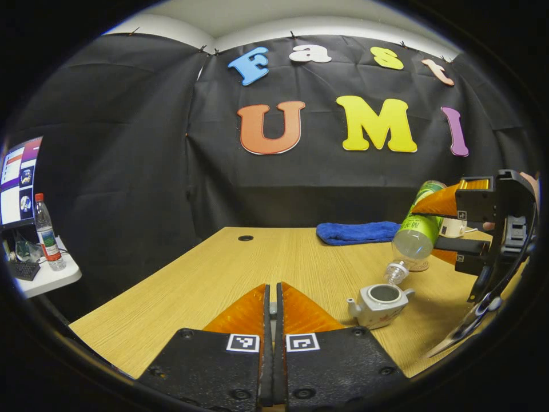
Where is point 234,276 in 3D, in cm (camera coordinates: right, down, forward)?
(-8.3, 16.6, 34.7)

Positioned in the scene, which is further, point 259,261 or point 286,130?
point 286,130

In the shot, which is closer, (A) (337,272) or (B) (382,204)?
(A) (337,272)

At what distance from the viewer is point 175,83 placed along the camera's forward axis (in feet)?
2.128

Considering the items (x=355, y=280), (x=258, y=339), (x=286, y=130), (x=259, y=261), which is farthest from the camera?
(x=286, y=130)

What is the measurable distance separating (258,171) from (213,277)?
535mm

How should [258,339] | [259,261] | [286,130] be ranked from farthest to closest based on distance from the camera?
1. [286,130]
2. [259,261]
3. [258,339]

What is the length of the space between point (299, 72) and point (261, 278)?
98.6cm

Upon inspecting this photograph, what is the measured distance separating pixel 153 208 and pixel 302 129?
2.416 feet

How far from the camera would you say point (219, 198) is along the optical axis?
0.812 m

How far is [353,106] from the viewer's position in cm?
61.7

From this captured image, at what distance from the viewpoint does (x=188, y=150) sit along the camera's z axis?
784 millimetres

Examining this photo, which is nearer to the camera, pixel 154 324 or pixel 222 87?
pixel 154 324

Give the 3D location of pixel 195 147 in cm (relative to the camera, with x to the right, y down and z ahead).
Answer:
(-38.0, -32.0, 78.3)

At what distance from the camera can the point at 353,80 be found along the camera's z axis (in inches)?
23.36

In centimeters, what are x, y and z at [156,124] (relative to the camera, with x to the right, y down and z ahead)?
(-53.2, -42.5, 62.7)

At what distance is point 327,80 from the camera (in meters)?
0.630

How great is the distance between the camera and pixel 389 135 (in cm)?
58.9

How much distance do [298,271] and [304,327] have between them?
305 mm

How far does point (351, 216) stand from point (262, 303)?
65.6cm

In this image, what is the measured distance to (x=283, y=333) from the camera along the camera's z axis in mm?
75

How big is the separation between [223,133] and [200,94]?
0.354 metres

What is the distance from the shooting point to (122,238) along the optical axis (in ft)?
1.760
